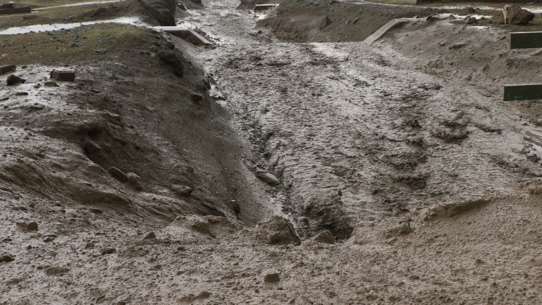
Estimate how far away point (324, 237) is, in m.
5.73
